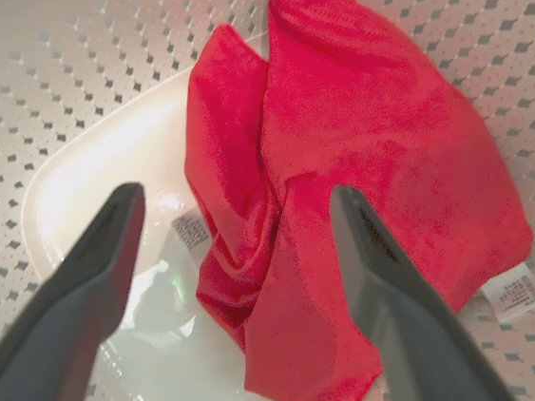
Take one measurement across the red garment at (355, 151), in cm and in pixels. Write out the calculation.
True span ~ 17.1 cm
Edges: (197, 290), (442, 76)
Apparent span = sqrt((442 - 197)**2 + (290 - 76)**2) = 325 px
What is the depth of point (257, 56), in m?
0.255
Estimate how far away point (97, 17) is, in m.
0.175
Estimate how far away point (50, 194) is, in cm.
24.8
